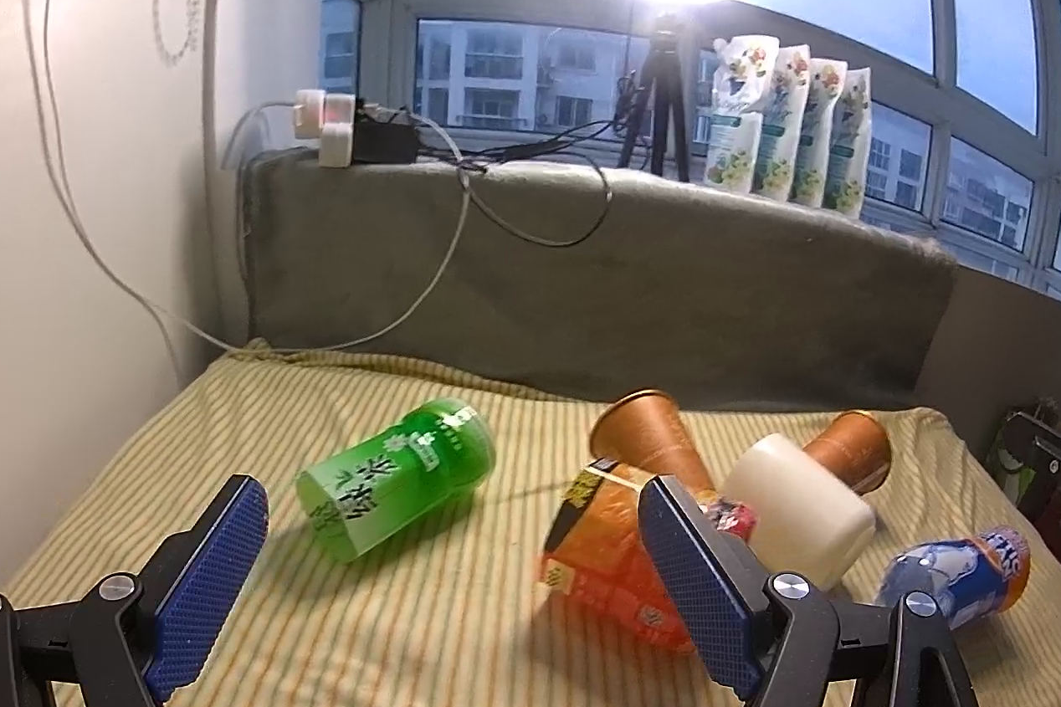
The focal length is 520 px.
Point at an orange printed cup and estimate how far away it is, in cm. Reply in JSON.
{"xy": [609, 565], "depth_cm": 21.4}
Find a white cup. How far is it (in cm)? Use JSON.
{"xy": [797, 522], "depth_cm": 23.2}
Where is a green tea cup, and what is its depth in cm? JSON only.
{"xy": [397, 490], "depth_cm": 27.3}
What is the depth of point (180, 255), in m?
0.465
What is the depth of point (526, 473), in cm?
36.1
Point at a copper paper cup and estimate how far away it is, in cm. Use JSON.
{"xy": [646, 440], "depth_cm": 30.8}
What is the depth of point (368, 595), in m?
0.253
